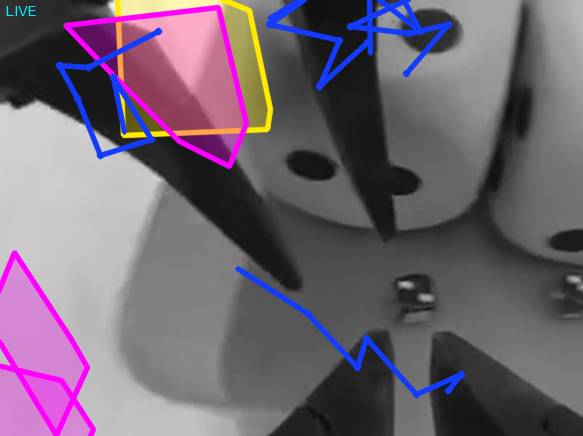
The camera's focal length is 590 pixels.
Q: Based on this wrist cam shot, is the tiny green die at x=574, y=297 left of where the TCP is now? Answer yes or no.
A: No
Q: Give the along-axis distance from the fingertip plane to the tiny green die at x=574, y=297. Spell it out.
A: Nine centimetres
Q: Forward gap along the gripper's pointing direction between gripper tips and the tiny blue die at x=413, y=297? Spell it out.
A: Nine centimetres
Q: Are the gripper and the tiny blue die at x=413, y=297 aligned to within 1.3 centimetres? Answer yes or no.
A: No
